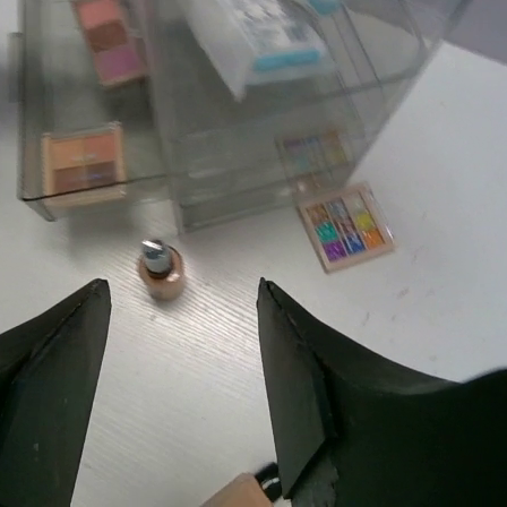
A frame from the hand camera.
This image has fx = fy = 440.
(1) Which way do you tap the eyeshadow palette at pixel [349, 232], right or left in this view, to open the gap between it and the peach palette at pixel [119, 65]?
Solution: right
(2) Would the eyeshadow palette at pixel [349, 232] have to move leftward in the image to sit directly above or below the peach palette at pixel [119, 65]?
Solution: yes
